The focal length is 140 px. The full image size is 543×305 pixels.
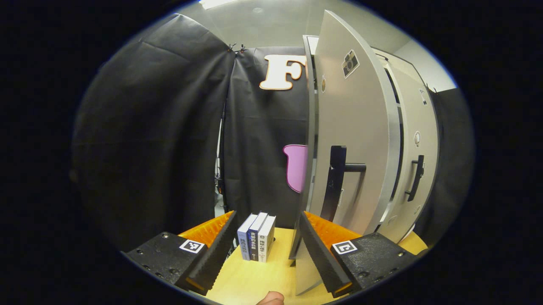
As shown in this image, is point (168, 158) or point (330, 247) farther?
point (168, 158)

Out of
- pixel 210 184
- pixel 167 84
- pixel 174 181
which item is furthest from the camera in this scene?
pixel 210 184

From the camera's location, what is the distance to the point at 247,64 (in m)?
0.676

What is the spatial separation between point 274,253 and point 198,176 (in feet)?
1.886

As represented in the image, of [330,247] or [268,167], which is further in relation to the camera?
[268,167]

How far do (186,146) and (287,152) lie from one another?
49.1 centimetres

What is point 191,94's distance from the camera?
48.6 centimetres

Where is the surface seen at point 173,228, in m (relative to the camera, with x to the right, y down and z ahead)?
(-0.476, 0.411, 0.440)

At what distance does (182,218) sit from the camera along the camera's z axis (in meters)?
0.499

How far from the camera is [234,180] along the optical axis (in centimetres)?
70.3

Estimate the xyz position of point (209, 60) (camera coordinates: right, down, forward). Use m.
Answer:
(-0.333, -0.586, 0.512)

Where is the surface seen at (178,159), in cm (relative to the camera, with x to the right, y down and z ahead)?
(-40.6, 2.8, 50.1)

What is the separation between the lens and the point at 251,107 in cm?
69.6

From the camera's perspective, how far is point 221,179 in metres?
0.714

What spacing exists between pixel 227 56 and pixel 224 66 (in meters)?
0.119

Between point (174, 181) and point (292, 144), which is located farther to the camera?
point (292, 144)

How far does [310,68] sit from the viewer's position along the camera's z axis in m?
0.304

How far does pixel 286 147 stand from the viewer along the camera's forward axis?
0.681m

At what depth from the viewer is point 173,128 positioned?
0.454 metres

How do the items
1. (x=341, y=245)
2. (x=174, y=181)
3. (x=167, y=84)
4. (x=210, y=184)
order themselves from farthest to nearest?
(x=210, y=184) > (x=174, y=181) > (x=167, y=84) > (x=341, y=245)

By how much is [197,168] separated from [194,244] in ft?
2.019

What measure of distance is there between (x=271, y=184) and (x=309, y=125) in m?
0.488

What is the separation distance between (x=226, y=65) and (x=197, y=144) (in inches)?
22.18
